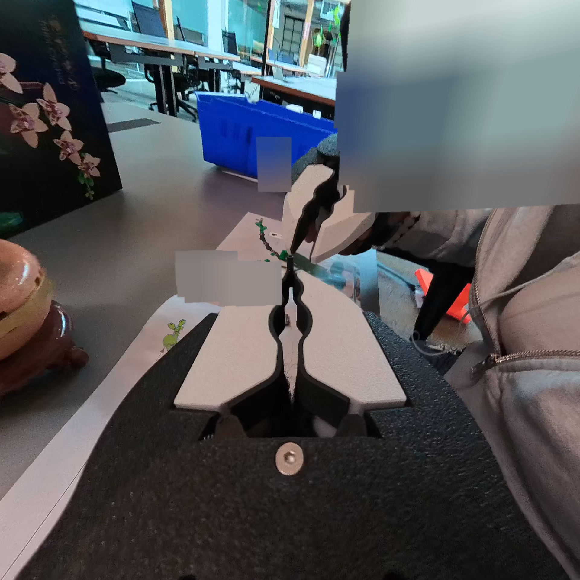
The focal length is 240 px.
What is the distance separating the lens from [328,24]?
4834 millimetres

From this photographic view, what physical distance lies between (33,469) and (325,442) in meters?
0.166

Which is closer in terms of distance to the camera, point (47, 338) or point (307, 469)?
point (307, 469)

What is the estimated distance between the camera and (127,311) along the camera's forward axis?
203 millimetres

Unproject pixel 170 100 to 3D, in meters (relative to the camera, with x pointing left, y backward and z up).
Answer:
(1.357, -2.763, 2.149)

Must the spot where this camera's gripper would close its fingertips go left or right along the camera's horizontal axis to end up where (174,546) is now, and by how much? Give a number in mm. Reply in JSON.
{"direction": "left", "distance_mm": 19}

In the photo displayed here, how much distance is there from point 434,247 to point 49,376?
37.9cm

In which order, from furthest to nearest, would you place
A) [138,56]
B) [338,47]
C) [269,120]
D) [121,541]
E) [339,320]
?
[338,47], [138,56], [269,120], [339,320], [121,541]

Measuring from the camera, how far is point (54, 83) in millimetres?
230

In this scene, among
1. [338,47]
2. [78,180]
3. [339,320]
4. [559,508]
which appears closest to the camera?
[339,320]

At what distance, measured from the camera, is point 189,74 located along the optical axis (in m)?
2.839

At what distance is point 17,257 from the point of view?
0.131m

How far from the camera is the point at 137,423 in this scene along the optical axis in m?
0.060

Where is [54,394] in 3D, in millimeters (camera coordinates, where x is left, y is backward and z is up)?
(145, -150, -64)

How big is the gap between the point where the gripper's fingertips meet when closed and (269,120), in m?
0.356

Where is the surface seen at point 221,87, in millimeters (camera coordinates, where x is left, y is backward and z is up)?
(1085, -3877, 3222)

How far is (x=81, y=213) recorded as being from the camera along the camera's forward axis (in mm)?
287

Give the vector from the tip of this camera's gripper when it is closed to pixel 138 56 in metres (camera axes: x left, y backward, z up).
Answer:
(1.180, -1.750, 1.808)

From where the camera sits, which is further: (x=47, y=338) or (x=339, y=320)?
(x=47, y=338)

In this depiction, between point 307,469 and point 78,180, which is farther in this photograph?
point 78,180

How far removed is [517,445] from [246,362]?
214 millimetres

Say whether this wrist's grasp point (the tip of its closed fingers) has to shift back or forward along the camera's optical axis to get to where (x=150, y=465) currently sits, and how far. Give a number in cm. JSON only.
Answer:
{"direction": "back", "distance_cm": 9.2}

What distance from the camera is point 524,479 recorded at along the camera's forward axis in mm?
172

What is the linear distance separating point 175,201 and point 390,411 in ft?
1.254

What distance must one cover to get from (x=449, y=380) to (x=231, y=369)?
0.301 meters

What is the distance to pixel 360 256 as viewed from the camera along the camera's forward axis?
1.112ft

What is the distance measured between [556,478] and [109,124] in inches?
33.20
